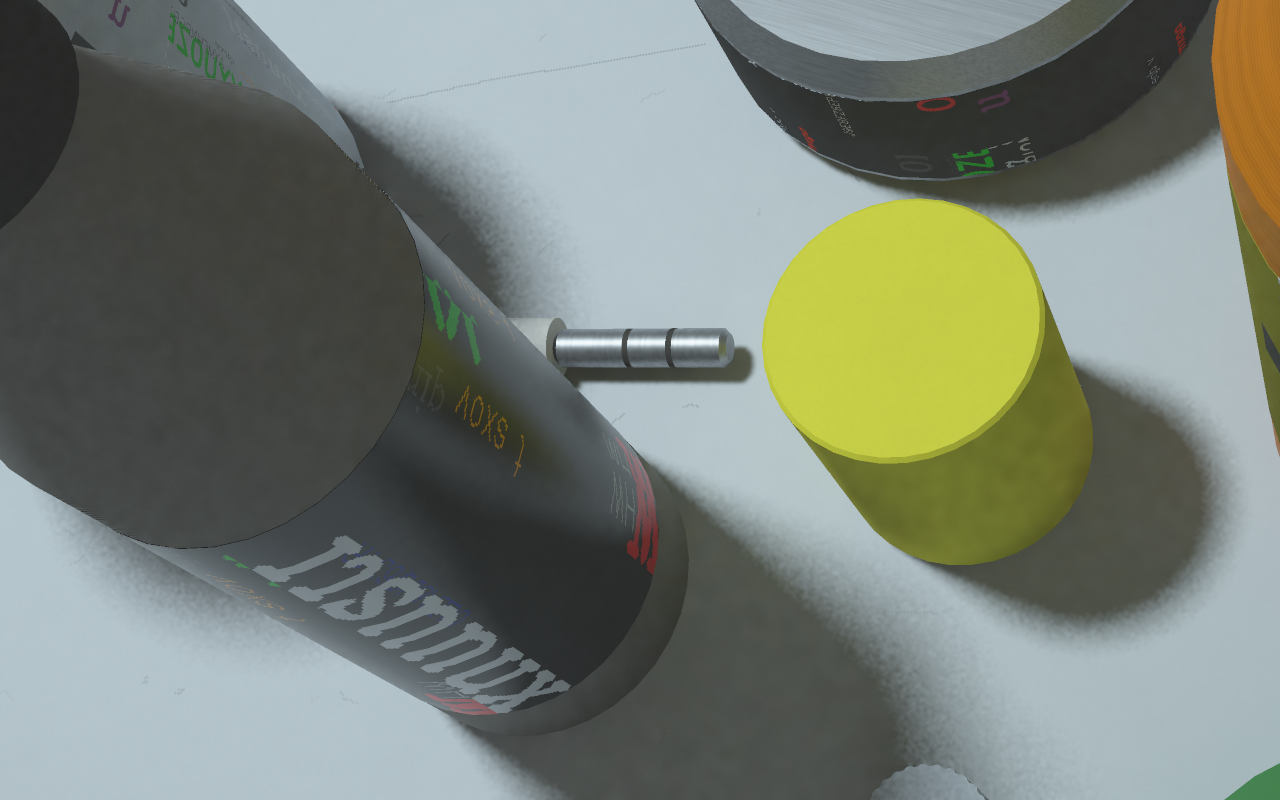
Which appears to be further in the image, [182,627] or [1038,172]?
[182,627]

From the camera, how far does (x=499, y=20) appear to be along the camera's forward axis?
0.38 meters

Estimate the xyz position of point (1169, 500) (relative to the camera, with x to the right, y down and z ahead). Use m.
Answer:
(0.078, 0.015, 0.302)

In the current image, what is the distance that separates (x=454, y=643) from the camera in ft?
0.91

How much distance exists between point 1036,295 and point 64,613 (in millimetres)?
185

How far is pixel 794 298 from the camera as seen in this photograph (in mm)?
282

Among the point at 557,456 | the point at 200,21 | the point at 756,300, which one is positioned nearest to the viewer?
the point at 557,456

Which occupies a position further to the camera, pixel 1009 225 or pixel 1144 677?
pixel 1009 225

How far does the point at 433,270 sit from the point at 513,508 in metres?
0.04

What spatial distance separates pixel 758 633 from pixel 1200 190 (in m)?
0.10

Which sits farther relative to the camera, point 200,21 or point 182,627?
point 182,627

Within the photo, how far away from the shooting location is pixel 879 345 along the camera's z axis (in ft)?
0.90

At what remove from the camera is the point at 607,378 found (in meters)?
0.34

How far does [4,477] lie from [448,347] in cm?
16.3

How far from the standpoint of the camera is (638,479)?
30.8cm

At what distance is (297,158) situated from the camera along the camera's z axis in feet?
0.73

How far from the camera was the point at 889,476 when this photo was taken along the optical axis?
274 millimetres

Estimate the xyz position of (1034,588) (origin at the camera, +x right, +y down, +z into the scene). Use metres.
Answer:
(0.058, 0.028, 0.304)

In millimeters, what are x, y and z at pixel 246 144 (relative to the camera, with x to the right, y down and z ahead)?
(-41, -27, 216)

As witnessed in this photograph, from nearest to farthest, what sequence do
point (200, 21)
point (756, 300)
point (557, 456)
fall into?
point (557, 456), point (200, 21), point (756, 300)

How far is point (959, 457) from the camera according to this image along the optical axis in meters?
0.27

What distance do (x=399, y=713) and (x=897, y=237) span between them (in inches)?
4.55
